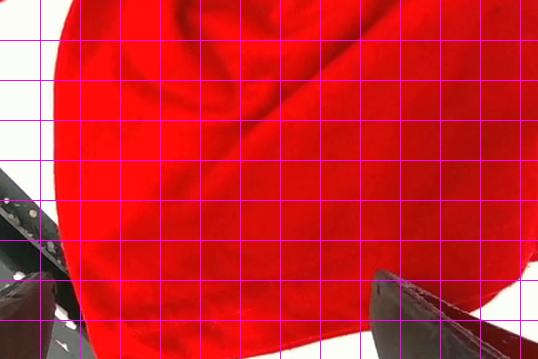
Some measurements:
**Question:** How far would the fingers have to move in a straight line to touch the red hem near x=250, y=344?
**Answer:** 3.5 cm

